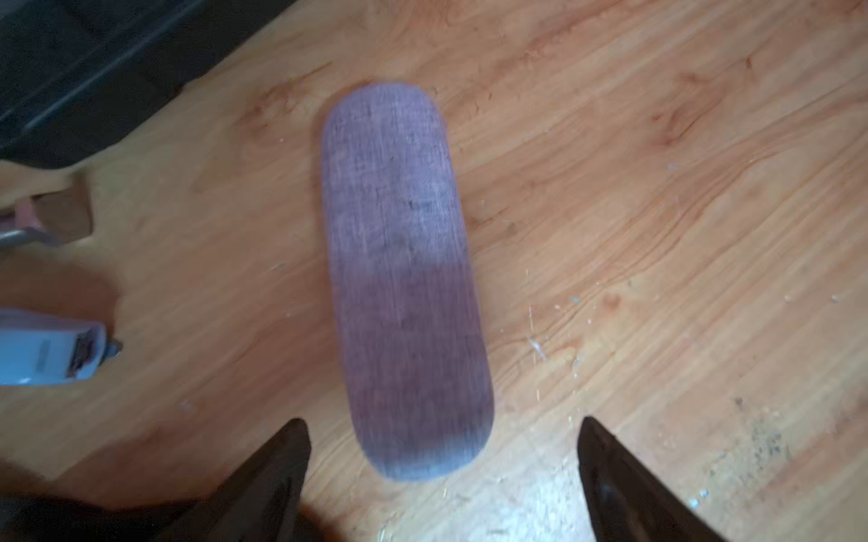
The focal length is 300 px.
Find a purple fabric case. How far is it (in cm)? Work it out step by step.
Position in the image: (399, 281)
Opposite edges: (371, 84), (433, 478)
Size in the image = sqrt((433 - 371)^2 + (478 - 84)^2) = 399 px
Physical size: about 18.0 cm
Depth = focal length * physical size / size in the image = 300 * 18.0 / 399 = 13.5 cm
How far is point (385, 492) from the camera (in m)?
0.140
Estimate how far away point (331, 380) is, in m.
0.145
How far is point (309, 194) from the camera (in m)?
0.158
